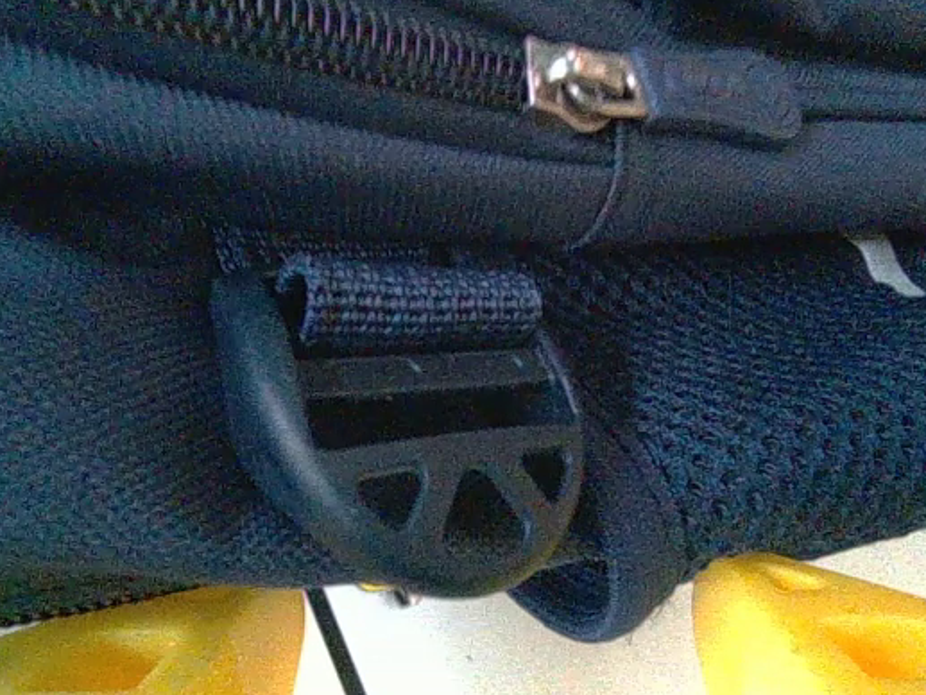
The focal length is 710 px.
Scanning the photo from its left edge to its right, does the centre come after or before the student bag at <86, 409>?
after
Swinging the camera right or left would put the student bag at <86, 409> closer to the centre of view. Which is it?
left
